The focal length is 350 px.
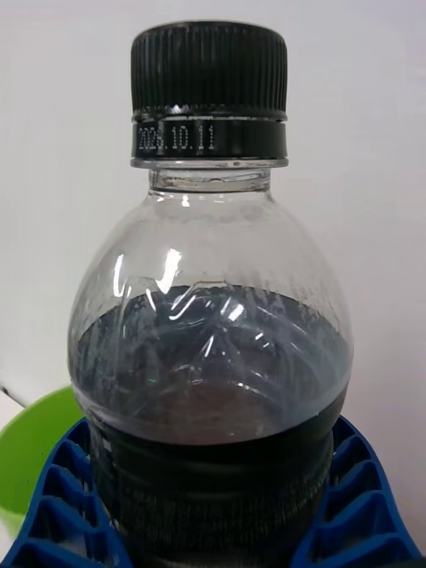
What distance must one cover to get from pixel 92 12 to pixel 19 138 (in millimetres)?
164

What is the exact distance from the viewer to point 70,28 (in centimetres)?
27.1

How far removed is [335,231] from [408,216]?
4.1 centimetres

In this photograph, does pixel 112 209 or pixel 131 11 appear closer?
pixel 131 11

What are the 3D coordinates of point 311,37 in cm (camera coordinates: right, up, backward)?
(5.6, 13.5, -18.7)

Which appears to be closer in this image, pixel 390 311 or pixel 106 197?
pixel 390 311

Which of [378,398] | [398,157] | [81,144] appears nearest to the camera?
[398,157]

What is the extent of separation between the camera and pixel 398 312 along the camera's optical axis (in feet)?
0.674

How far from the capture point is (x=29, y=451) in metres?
0.327

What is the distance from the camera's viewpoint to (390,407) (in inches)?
9.08

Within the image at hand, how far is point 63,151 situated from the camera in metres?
0.329

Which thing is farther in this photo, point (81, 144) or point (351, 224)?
point (81, 144)

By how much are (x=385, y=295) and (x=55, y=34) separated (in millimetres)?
322

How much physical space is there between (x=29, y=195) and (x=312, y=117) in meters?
0.326

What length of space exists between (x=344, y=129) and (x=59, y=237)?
31.3cm

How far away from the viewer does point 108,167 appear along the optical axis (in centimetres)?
30.0

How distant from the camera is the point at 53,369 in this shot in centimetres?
54.1

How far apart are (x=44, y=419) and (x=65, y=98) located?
0.303 metres

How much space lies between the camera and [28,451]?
326 mm

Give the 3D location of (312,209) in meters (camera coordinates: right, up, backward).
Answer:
(0.064, 0.048, -0.217)

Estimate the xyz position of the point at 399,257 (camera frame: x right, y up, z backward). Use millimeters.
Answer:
(108, 16, -196)

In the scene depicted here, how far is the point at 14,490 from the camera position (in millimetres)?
296

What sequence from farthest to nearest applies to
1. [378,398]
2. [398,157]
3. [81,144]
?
[81,144] > [378,398] > [398,157]
